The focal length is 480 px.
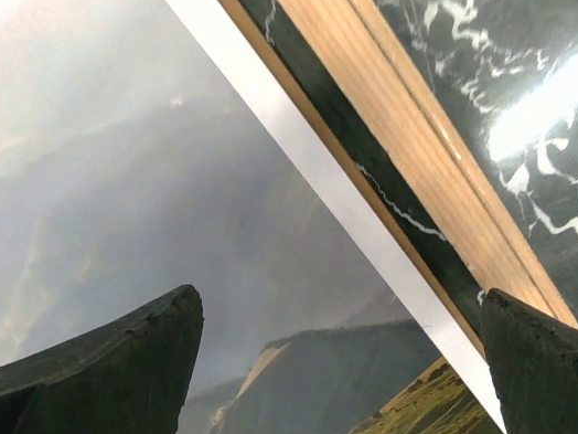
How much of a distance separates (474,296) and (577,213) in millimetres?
45

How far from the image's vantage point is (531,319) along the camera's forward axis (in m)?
0.105

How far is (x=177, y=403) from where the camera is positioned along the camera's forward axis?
5.12 inches

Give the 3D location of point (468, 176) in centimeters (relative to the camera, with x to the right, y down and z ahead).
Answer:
(5.8, -1.3, 14.9)

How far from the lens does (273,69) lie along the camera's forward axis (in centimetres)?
14.4

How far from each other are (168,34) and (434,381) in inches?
6.03

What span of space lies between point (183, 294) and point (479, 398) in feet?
0.408

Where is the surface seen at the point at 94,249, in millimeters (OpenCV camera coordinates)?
(-68, 12, 178)

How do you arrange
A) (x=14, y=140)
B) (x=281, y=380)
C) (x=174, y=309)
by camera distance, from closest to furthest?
(x=174, y=309) → (x=14, y=140) → (x=281, y=380)

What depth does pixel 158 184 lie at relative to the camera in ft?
0.537

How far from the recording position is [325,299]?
17.2cm

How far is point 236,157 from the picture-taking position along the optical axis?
0.510ft

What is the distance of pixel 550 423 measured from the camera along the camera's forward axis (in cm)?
9.1

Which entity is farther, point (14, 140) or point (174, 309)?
point (14, 140)

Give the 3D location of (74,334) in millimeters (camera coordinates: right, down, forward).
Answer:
(-84, 46, 197)

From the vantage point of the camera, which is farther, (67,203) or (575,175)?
(67,203)

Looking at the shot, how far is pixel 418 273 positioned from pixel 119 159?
107 millimetres

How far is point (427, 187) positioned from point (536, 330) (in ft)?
0.208

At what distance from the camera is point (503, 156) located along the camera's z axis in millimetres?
146

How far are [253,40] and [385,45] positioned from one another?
0.038 m

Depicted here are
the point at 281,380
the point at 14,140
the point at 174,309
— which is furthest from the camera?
the point at 281,380

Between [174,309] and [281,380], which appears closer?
[174,309]

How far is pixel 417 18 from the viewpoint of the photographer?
0.135 meters
